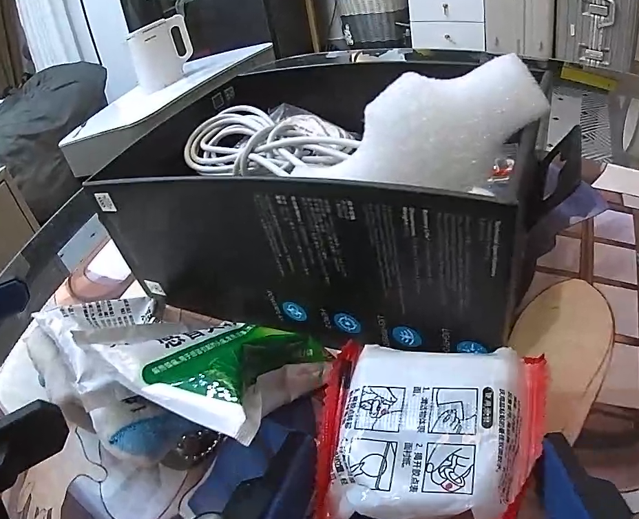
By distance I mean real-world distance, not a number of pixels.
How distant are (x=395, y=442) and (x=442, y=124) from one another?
8.4 centimetres

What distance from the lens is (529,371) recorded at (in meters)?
0.110

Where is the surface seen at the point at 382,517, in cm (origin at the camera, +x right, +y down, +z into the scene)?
(1.3, 6.6, 9.3)

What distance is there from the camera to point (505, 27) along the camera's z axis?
149.6cm

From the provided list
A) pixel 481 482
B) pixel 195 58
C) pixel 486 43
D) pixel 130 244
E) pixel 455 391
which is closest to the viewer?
pixel 481 482

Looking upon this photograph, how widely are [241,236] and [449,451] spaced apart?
0.090 m

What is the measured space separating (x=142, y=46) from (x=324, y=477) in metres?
1.373

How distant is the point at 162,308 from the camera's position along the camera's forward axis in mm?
199

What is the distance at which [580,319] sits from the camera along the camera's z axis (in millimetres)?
139

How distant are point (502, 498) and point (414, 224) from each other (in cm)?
7.2

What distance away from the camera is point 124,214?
0.536ft

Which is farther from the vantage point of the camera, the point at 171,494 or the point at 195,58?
the point at 195,58

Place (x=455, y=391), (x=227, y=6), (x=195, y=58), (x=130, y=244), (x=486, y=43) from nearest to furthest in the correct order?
(x=455, y=391)
(x=130, y=244)
(x=486, y=43)
(x=227, y=6)
(x=195, y=58)

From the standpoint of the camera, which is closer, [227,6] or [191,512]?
[191,512]

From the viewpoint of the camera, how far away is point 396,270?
0.113 m

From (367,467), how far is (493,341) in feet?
0.170

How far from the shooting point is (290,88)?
224 mm

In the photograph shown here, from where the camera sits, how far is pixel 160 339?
0.130 m

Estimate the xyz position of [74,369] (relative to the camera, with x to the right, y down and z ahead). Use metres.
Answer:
(-0.096, 0.035, 0.138)

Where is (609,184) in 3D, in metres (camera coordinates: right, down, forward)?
(0.163, -0.052, 0.202)

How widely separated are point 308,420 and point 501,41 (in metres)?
1.897

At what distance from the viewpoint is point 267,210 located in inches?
4.79

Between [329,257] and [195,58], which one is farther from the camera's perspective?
[195,58]
